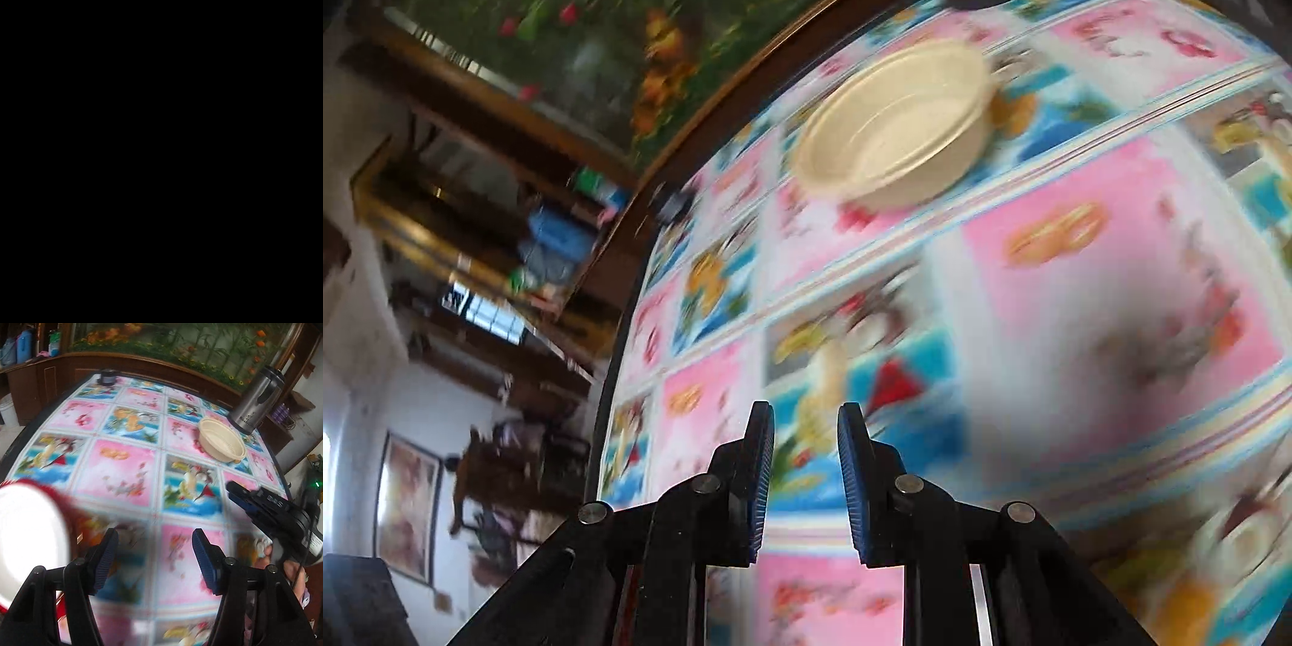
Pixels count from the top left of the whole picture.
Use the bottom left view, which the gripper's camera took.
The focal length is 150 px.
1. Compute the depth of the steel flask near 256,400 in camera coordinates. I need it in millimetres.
406 mm.
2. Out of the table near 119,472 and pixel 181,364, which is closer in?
The table near 119,472.
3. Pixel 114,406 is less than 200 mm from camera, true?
No.
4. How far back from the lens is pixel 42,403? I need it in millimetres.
946 mm.
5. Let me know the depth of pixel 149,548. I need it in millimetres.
205 mm.
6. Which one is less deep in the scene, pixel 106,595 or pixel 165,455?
Pixel 106,595.
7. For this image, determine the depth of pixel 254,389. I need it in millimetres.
388 mm.
